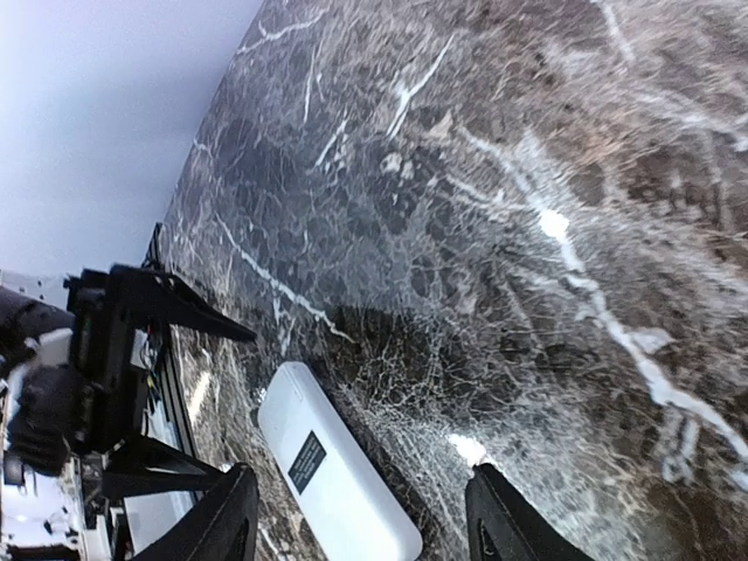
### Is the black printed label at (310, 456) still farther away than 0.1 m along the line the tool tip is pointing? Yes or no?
No

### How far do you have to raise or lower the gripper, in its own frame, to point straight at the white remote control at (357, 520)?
Shift 3.2 in down.

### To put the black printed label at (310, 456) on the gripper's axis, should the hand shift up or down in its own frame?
It's down.

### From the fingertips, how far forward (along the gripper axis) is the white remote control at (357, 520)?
1.4 in ahead.

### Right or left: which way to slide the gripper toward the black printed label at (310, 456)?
Easy: left.

